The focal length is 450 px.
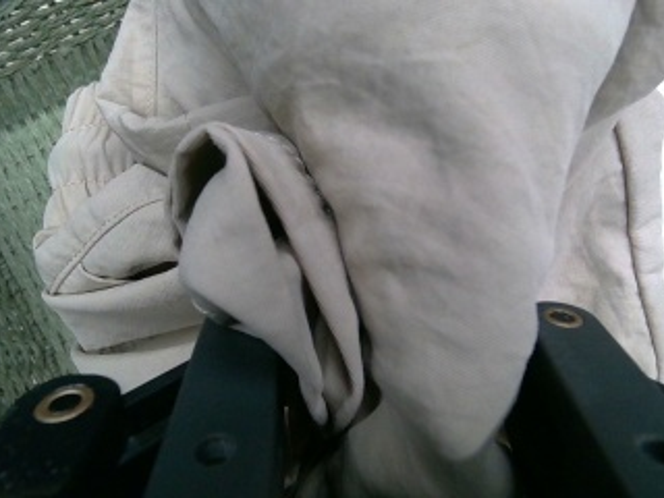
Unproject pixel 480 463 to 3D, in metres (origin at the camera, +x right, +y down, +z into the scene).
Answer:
(0.022, 0.032, 0.066)

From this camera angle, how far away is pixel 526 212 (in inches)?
2.44

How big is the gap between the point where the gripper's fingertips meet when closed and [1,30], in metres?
0.318

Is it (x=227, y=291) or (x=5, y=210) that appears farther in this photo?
(x=5, y=210)

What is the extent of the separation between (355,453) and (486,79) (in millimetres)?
61

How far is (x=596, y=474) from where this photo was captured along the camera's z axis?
0.168 feet

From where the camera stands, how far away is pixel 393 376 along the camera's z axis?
6.6 cm

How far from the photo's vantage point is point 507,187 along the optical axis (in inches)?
2.42

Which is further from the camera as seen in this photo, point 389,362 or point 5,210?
point 5,210

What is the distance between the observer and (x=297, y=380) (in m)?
0.074

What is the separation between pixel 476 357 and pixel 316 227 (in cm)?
3.1

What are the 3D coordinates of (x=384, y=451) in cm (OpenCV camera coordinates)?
(0.8, 3.2, 7.0)

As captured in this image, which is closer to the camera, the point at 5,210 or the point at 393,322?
the point at 393,322

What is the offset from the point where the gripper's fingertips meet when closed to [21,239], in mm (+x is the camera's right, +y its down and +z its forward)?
(-217, -8, 189)

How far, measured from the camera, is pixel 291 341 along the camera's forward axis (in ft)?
0.235

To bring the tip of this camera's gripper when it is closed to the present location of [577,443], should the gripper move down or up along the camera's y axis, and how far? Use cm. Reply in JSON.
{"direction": "down", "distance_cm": 2.3}

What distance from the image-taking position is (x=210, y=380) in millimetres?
65

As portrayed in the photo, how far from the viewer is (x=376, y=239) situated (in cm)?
6.7

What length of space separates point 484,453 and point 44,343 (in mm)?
300

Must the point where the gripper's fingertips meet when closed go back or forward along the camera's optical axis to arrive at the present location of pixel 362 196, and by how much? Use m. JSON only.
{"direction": "back", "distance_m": 0.044}

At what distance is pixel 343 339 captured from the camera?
0.070 meters

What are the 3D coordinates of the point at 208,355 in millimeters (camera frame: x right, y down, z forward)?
(-19, 17, 70)

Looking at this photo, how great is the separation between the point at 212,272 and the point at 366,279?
0.080ft

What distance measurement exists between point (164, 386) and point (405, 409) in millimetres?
38
